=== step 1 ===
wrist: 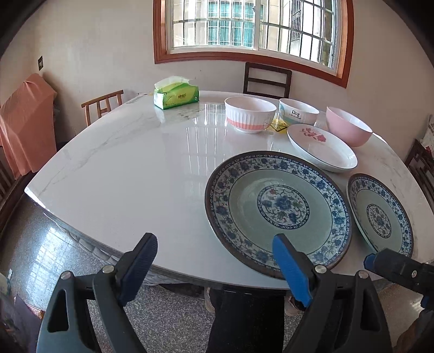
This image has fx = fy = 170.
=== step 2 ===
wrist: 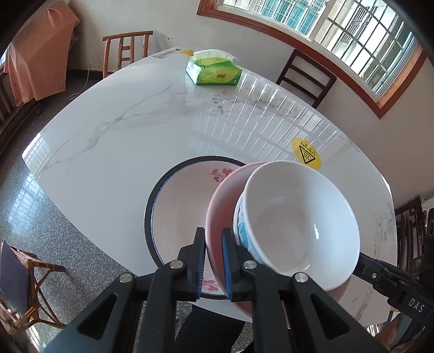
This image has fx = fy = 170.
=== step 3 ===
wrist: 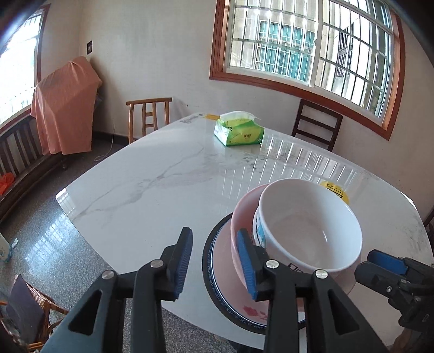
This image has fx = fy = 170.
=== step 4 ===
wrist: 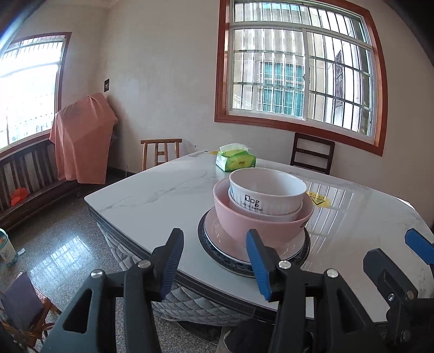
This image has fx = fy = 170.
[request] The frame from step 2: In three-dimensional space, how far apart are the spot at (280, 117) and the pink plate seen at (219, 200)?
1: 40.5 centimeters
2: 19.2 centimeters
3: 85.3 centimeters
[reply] 1
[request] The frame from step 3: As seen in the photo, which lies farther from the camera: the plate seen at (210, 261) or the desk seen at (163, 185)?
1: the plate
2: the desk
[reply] 2
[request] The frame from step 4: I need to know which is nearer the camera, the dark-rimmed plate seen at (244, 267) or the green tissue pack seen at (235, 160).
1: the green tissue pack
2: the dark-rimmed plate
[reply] 2
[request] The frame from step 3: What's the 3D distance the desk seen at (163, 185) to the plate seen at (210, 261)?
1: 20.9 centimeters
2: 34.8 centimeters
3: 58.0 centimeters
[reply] 1
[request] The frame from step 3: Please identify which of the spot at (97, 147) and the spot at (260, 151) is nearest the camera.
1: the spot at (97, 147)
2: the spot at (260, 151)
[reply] 2
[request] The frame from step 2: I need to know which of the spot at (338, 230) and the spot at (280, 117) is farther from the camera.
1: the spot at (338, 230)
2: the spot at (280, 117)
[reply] 2
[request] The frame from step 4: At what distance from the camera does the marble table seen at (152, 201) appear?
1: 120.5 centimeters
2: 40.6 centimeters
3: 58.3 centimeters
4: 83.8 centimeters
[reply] 2
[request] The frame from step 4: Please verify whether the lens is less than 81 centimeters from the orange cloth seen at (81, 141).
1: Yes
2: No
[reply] 2
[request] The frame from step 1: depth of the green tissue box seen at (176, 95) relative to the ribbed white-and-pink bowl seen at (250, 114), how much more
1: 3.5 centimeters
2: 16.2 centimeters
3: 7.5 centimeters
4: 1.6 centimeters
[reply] 2
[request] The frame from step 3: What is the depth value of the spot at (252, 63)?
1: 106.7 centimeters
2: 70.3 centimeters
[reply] 1
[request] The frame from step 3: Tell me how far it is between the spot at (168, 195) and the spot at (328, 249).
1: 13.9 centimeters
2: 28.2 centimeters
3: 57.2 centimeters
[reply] 2
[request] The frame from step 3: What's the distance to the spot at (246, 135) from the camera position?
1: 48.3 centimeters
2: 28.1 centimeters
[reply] 1
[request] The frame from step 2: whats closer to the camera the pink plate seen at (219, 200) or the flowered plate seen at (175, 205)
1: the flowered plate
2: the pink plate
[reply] 2
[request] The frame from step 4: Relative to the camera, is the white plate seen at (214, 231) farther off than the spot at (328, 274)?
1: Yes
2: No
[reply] 1
